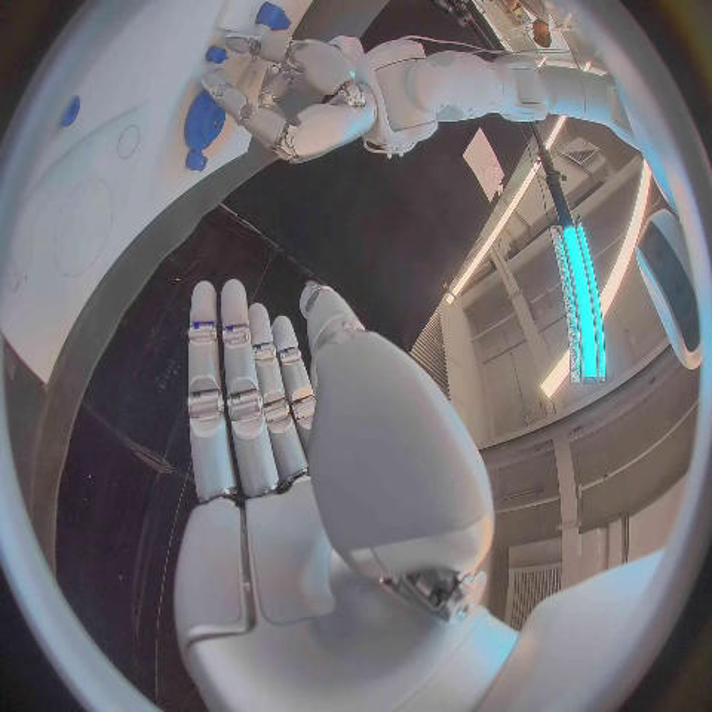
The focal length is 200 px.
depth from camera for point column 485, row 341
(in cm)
roughly 276.6 centimeters
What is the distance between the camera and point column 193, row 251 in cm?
roughly 63.3 centimeters
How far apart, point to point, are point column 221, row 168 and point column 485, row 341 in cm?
roughly 350.3 centimeters
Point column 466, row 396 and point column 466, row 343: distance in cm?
roughly 87.0 centimeters
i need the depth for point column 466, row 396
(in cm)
roughly 205.2 centimeters
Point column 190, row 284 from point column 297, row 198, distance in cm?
roughly 53.7 centimeters
